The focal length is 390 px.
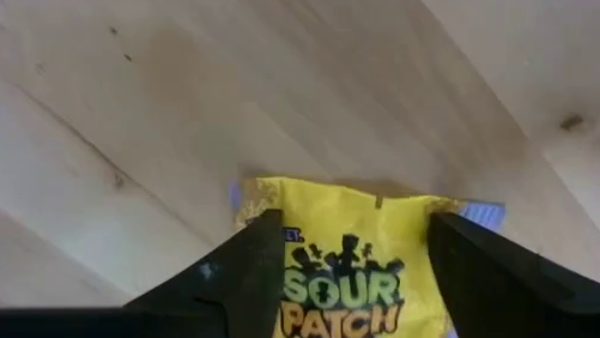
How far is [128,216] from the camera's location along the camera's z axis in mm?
122

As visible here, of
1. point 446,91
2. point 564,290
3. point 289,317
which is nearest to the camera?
point 564,290

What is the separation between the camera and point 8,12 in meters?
0.10

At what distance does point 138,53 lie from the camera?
9.4 cm

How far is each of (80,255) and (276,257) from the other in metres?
0.08

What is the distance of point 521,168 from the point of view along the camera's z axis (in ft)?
0.29

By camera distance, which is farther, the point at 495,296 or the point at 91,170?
the point at 91,170

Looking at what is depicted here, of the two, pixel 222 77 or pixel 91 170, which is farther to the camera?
pixel 91 170

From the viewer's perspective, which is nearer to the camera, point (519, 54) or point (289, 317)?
point (519, 54)

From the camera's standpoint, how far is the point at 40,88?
10.5 cm

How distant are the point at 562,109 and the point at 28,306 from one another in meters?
0.19

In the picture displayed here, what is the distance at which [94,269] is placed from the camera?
137 millimetres

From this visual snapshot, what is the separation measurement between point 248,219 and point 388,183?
3.9 cm

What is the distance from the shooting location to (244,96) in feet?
0.31

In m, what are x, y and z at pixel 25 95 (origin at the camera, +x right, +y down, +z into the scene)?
(-0.071, -0.019, 0.107)

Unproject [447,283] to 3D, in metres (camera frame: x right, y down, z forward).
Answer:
(0.036, 0.028, 0.093)

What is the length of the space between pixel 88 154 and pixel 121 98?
0.073ft

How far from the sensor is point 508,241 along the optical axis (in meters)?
0.08

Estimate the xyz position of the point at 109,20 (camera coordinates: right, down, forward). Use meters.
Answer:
(-0.043, -0.034, 0.092)

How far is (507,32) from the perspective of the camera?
76 mm

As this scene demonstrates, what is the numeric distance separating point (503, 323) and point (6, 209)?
14.4cm

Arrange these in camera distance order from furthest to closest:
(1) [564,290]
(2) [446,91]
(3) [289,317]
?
1. (3) [289,317]
2. (2) [446,91]
3. (1) [564,290]

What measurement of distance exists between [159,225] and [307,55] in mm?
70
